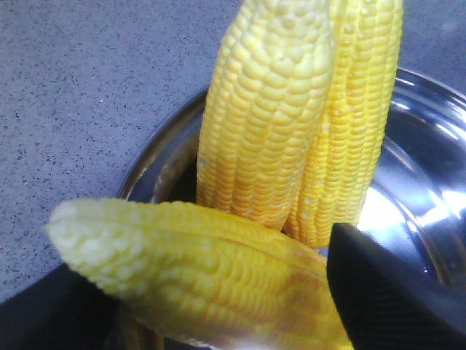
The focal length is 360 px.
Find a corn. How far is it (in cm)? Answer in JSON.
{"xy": [269, 87], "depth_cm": 11.3}
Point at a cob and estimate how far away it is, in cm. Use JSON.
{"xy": [207, 276], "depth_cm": 10.4}
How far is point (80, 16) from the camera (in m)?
0.352
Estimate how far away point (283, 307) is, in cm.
12.4
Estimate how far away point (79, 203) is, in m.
0.093
